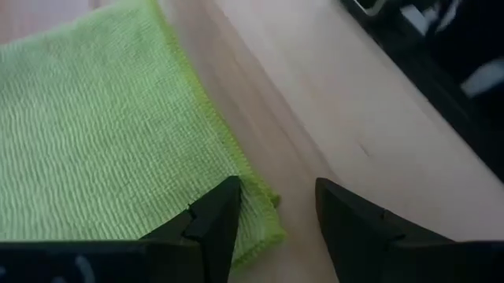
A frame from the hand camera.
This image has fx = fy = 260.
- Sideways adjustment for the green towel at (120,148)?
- 6.8 centimeters left.
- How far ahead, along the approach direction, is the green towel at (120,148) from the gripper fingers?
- 0.6 centimeters.
